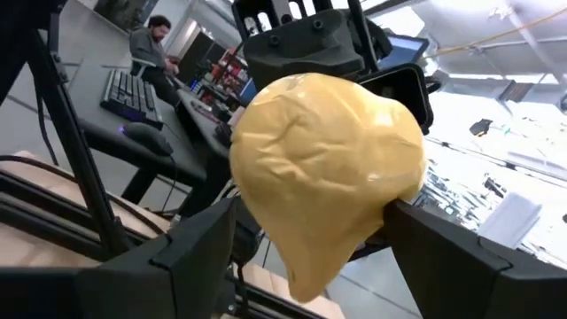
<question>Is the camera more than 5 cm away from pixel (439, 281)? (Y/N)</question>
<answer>Y</answer>
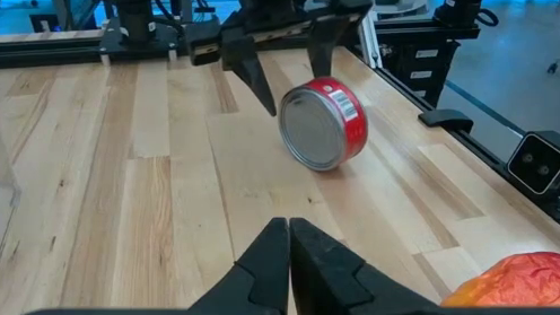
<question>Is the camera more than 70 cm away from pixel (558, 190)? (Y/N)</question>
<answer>N</answer>
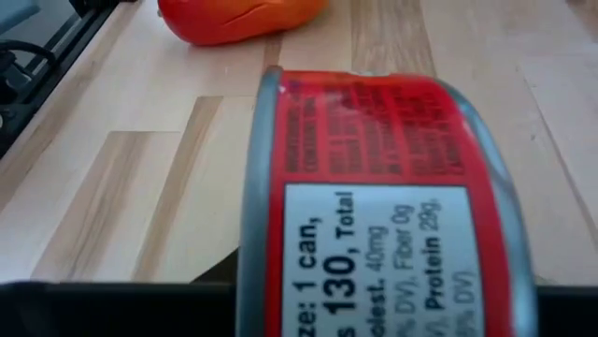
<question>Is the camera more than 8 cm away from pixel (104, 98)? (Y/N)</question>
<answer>Y</answer>
